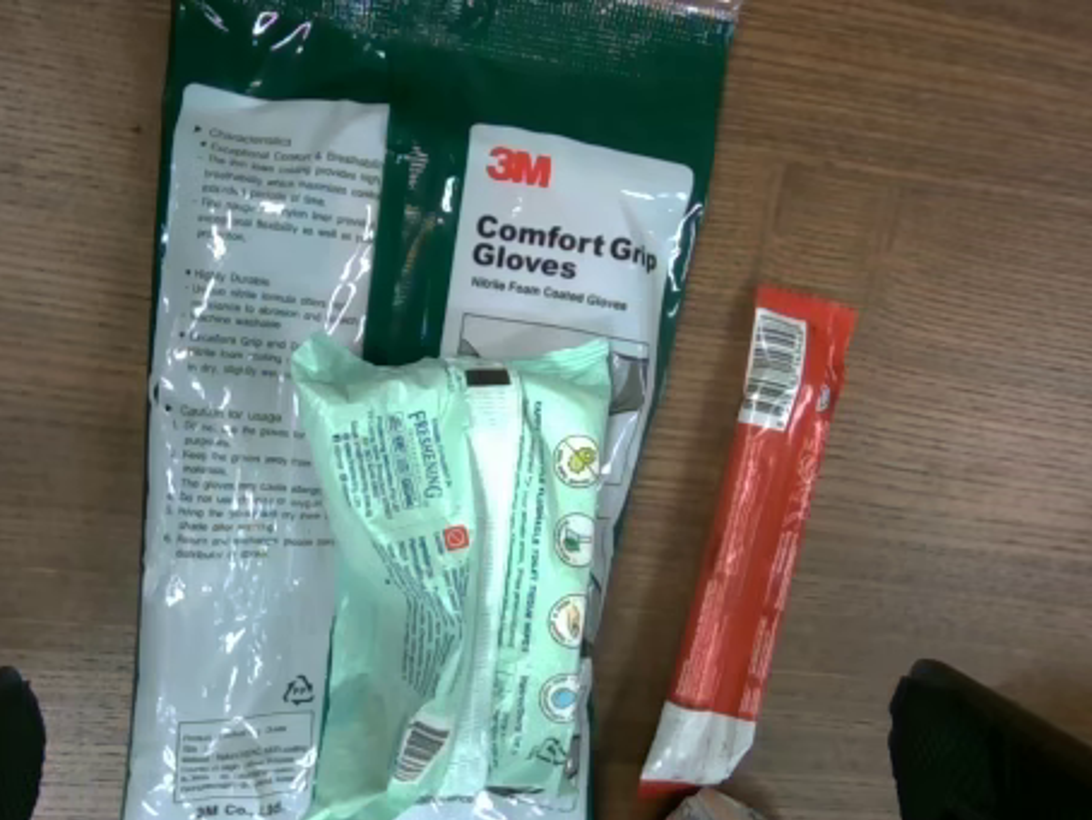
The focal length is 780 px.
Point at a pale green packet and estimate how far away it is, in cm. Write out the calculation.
Pixel: (453, 443)
Opposite edges: (450, 361), (459, 794)
Apparent size = sqrt((459 - 450)^2 + (794 - 361)^2) = 433 px
Real size ≈ 10.8 cm
Depth = focal length * real size / apparent size = 780 * 10.8 / 433 = 19.5 cm
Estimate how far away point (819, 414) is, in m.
0.22
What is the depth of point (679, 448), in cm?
22.8
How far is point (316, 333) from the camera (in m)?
0.18
